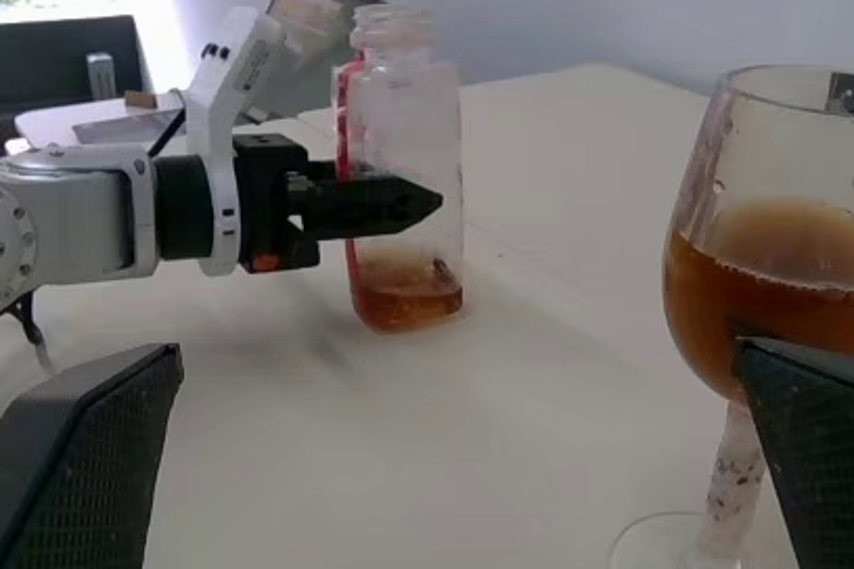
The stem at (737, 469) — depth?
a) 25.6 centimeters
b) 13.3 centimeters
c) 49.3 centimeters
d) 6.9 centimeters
a
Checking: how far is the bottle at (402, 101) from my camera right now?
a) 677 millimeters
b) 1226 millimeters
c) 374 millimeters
c
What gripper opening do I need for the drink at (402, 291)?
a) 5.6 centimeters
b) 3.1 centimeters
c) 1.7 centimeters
a
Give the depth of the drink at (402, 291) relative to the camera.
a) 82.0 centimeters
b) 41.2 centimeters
b
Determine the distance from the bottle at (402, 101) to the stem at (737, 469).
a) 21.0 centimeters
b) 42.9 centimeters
a
